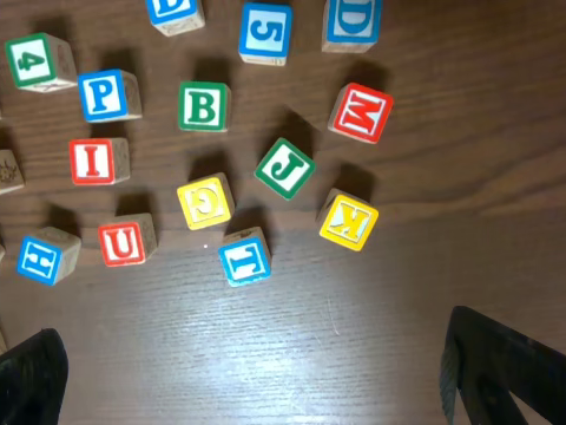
<question>Would shifting the gripper slightly leftward, as seen by the camera, bring it nearer to the yellow block at (353, 216)?</question>
<answer>no</answer>
<question>Which side of the yellow block at (353, 216), left or right, should a spoon go if it must sit between the yellow block at (353, 216) and the blue-framed block at (248, 33) in the picture?</question>
<answer>left</answer>
<question>If this photo were flipped upside down, would the green-faced cube at (284, 171) appear above the blue-framed block at (248, 33)?</question>
<answer>yes</answer>
